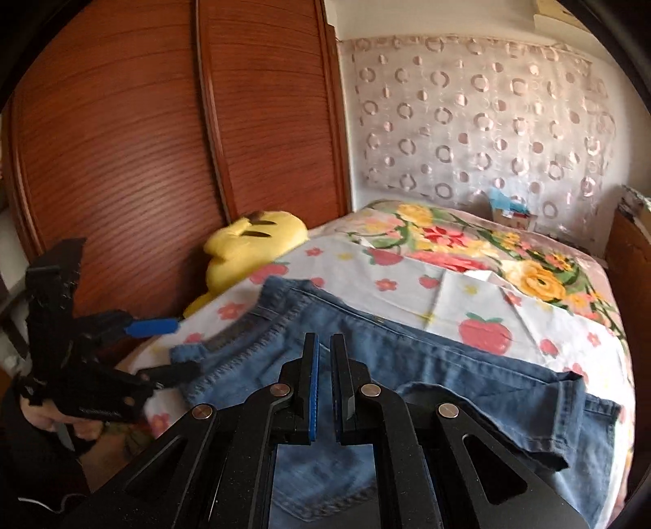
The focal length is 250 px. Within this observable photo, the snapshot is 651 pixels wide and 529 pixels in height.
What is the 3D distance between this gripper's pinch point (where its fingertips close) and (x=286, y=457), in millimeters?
121

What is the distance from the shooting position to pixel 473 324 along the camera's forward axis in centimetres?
29.4

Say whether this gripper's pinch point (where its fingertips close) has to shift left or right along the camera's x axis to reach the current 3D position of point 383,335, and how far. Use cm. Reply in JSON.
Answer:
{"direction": "right", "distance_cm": 6.2}

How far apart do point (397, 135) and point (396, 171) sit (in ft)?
1.08

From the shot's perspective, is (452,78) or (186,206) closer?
(186,206)

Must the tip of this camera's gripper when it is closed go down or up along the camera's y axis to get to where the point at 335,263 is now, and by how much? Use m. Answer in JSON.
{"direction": "up", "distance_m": 0.065}

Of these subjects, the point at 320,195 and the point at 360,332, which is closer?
the point at 360,332

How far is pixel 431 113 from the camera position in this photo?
1512 millimetres

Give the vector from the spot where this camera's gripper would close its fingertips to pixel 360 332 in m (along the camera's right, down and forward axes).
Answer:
(0.038, 0.020, 0.138)

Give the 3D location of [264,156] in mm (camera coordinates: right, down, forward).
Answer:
(-233, -483, 898)

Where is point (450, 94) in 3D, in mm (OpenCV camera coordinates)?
(936, -1375, 1331)

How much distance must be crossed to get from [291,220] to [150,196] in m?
0.48

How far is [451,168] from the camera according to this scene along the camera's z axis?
5.478 ft

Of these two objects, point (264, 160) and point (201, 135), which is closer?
point (201, 135)

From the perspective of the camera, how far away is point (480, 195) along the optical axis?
5.348ft

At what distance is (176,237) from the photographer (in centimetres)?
74.7

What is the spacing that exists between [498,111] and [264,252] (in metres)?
1.86

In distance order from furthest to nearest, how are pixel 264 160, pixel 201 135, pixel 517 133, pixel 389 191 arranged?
pixel 389 191 → pixel 517 133 → pixel 264 160 → pixel 201 135

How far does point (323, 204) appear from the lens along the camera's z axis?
1.27m

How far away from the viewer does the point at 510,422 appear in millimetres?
165

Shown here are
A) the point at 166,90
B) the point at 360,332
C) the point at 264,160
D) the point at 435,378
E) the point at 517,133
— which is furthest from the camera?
the point at 517,133

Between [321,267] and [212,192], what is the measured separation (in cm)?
60.5

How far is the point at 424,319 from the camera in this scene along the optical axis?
318mm

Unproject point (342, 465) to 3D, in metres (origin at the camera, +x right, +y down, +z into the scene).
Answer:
(0.015, 0.147, 0.162)

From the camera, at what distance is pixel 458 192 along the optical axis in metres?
1.74

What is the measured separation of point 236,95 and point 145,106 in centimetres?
33.8

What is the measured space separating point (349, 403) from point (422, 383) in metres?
0.17
